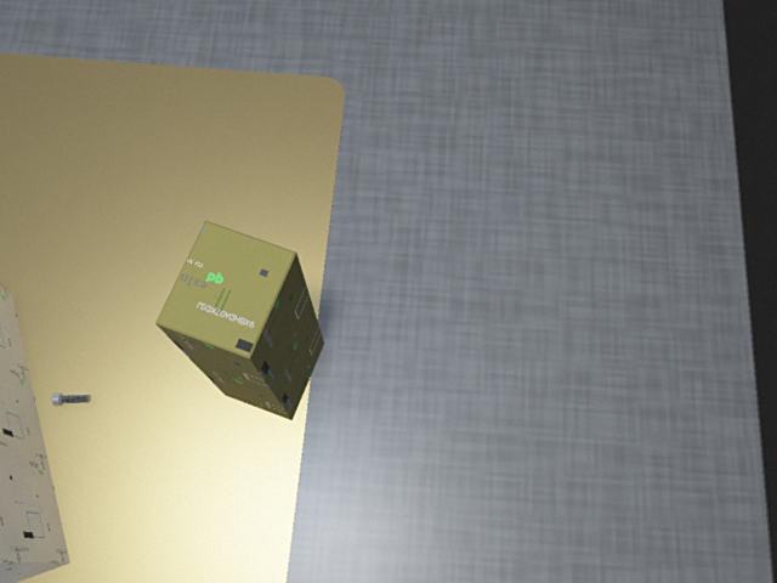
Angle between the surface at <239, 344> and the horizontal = 1°
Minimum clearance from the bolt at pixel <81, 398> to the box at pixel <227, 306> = 7.9 centimeters
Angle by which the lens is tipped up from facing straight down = 19°
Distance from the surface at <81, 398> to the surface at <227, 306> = 18.3 centimeters
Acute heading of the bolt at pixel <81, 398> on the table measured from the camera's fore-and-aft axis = 89°
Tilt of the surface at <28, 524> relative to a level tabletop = 90°
